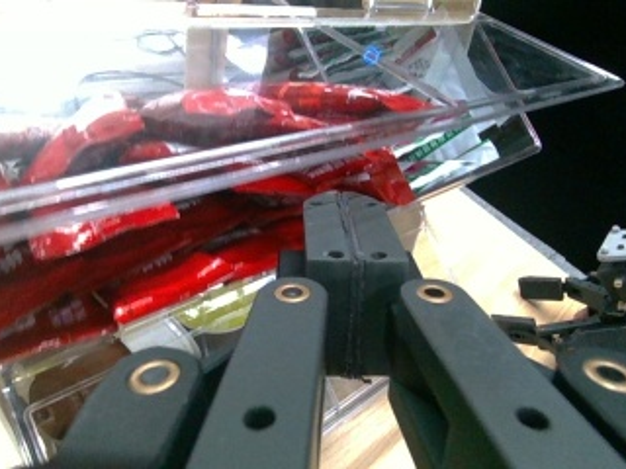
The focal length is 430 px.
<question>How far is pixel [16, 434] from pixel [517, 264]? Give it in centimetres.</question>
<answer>48.2cm</answer>
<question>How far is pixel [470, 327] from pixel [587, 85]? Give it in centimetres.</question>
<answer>16.4cm</answer>
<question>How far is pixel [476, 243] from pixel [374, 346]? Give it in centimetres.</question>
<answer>44.7cm</answer>
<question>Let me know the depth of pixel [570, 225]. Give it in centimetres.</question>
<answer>117.9cm</answer>
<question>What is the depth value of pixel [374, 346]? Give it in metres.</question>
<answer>0.091m</answer>
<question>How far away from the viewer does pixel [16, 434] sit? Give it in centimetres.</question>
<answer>16.1cm</answer>
